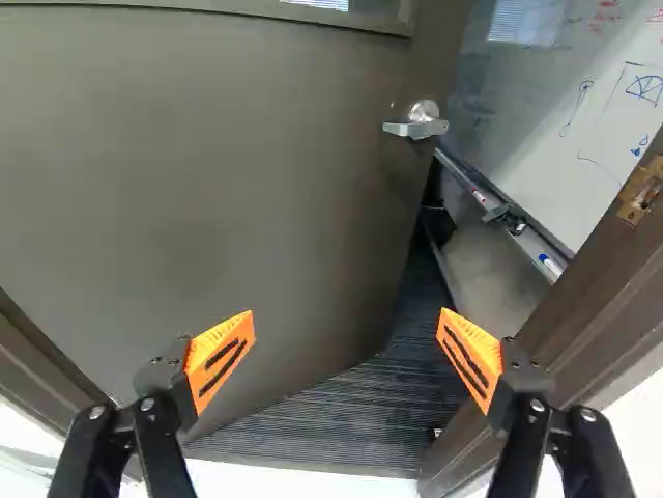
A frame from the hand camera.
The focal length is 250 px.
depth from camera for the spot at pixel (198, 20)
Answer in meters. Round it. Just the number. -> 0.34
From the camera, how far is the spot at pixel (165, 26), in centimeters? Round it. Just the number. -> 32
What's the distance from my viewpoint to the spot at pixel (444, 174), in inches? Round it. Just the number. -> 85
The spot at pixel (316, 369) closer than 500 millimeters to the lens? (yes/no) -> no
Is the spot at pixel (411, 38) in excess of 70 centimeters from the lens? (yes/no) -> no
